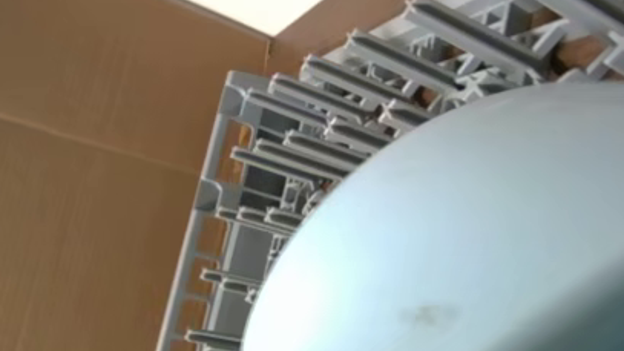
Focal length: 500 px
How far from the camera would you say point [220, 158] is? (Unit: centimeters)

47.6 cm

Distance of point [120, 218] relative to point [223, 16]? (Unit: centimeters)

31.2 cm

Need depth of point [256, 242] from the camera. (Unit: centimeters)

48.1 cm

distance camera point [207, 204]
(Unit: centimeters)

46.8 cm

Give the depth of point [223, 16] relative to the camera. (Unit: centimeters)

69.7 cm

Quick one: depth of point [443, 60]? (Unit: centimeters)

35.3 cm

